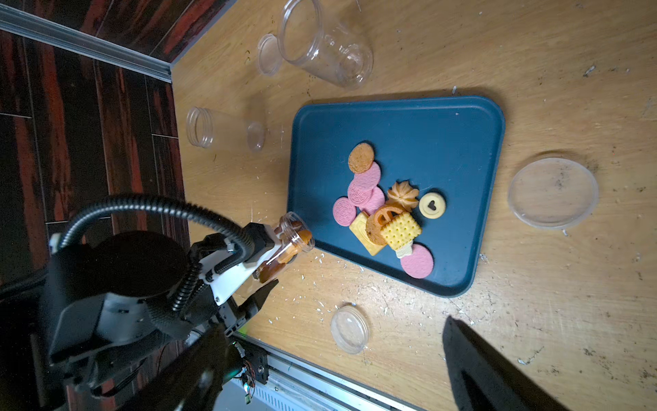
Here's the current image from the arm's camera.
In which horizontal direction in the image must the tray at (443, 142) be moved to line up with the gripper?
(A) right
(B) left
(B) left
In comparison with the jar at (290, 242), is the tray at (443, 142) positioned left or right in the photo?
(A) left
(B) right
(B) right
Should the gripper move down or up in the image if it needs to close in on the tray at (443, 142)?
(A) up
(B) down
(A) up
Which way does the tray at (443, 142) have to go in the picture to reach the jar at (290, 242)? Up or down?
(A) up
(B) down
(B) down
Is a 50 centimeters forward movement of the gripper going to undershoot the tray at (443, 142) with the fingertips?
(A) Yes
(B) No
(B) No
